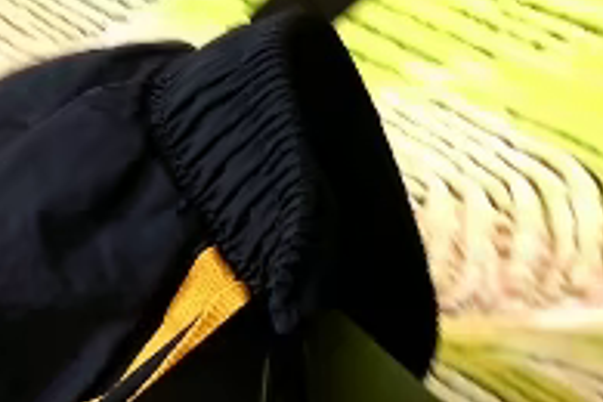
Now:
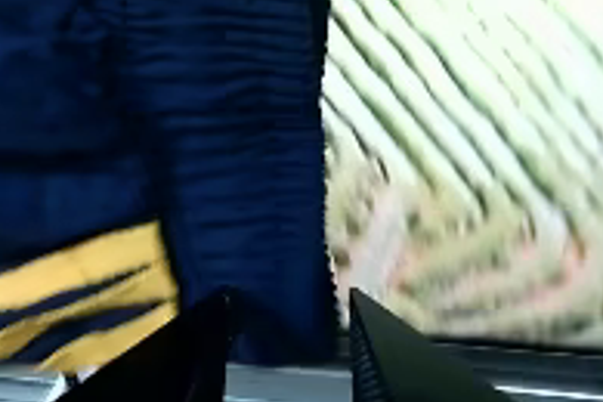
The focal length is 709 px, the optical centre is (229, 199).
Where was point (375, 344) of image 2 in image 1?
on the gripper
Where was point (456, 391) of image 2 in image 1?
on the gripper
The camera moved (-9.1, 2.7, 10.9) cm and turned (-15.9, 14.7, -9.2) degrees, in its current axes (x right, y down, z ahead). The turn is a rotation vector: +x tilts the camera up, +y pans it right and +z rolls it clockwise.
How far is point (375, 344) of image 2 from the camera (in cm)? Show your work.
Match in image 1: it moves with the camera, so can't triangulate
Estimated depth: about 13.2 cm
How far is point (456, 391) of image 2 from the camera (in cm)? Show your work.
Match in image 1: it moves with the camera, so can't triangulate
Estimated depth: about 11.2 cm
